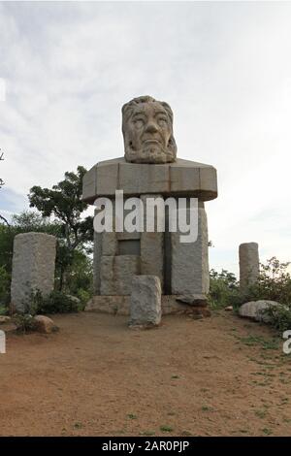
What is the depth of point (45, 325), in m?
6.510
